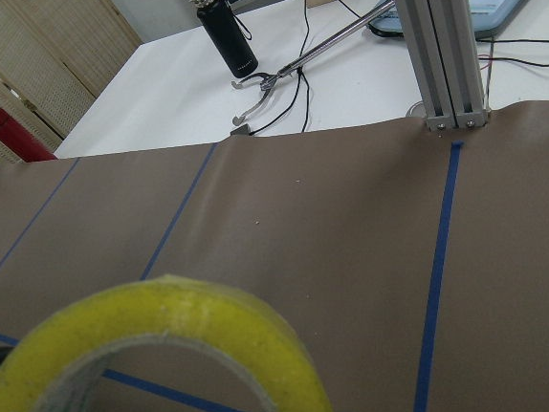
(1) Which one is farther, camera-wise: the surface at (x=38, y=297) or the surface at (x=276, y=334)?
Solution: Probably the surface at (x=38, y=297).
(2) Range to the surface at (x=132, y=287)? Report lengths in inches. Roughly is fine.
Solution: Approximately 5 inches.
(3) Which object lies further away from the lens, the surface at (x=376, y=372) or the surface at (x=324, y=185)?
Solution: The surface at (x=324, y=185).
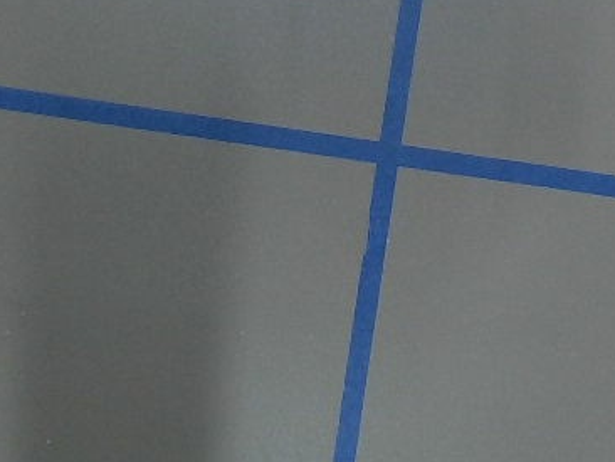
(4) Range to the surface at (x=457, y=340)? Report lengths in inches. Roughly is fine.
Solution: Approximately 14 inches.
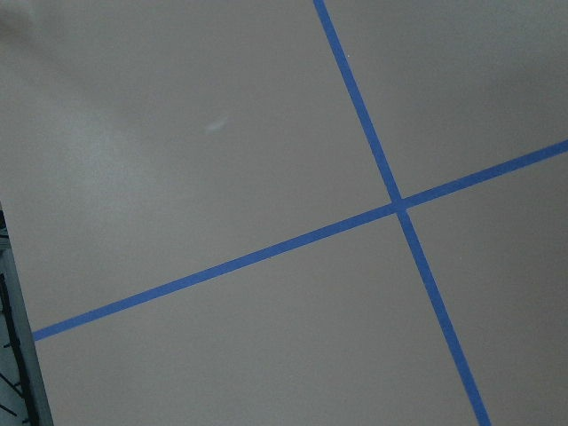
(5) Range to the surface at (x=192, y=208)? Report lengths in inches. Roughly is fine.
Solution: Approximately 17 inches.
